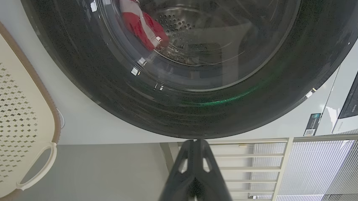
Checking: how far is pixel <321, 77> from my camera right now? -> approx. 322 mm
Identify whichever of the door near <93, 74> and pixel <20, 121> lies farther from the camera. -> pixel <20, 121>
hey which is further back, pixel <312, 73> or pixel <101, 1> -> pixel <101, 1>
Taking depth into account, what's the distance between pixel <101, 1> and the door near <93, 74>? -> approx. 123 mm
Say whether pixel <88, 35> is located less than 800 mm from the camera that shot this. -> yes
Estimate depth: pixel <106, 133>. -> approx. 521 mm
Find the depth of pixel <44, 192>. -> approx. 577 mm
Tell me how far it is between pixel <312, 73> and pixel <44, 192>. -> approx. 722 mm
